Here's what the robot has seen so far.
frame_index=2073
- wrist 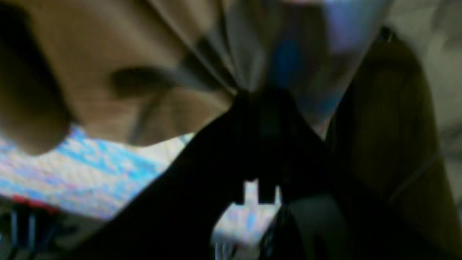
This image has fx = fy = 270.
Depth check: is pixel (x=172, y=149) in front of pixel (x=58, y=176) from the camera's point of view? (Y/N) Y
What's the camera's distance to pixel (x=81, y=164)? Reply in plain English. The depth is 266 mm.
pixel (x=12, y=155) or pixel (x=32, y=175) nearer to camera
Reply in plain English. I'd say pixel (x=12, y=155).
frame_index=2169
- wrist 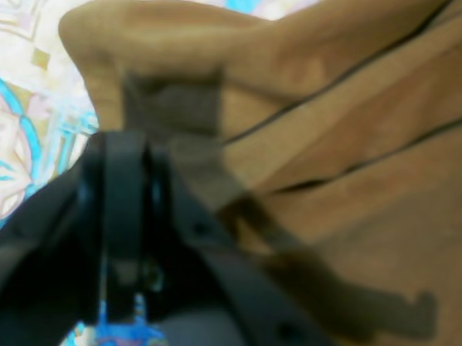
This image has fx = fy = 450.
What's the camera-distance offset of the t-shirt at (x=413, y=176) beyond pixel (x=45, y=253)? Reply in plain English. 97 mm behind.
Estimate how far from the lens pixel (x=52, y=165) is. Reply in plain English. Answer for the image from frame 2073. Maybe 295 mm.
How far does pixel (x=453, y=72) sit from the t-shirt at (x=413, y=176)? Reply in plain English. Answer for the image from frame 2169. The distance is about 36 mm.
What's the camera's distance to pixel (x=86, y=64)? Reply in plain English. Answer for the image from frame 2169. The depth is 176 mm.
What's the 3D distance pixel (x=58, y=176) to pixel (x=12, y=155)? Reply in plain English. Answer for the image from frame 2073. Just about 53 mm.
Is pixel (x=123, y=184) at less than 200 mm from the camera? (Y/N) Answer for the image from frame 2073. N
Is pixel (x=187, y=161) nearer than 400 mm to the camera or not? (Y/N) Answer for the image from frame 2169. Y
